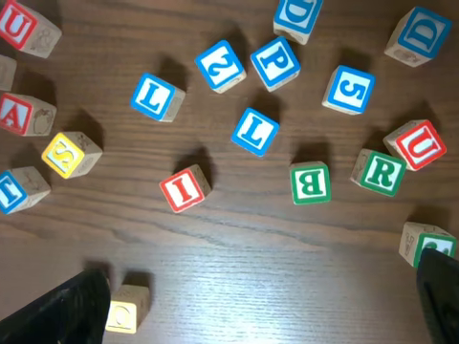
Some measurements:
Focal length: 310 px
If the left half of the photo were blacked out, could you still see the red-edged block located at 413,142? yes
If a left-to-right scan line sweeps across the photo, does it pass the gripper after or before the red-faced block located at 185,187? after
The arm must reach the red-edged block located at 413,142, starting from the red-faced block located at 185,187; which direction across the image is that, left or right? right
